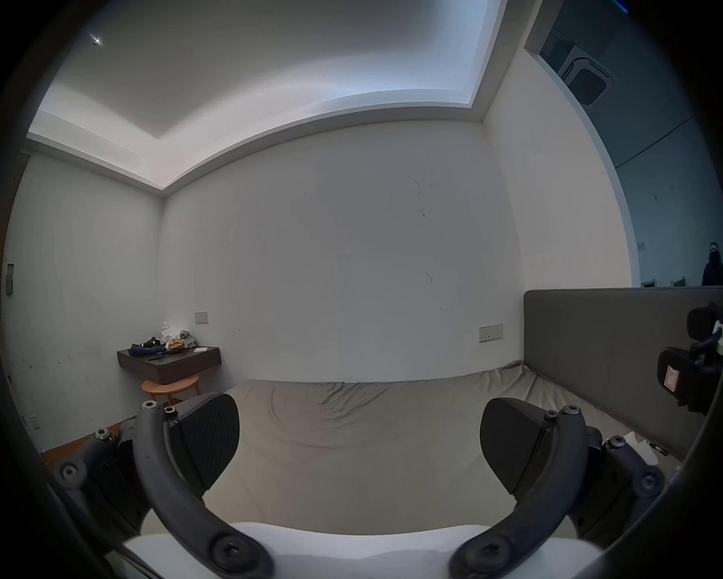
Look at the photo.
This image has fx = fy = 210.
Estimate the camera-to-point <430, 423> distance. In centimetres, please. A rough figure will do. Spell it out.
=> seventy-eight centimetres
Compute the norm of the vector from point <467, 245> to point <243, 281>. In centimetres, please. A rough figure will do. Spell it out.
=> one hundred fifty-six centimetres
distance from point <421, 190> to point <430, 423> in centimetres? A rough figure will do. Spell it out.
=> one hundred thirty-three centimetres
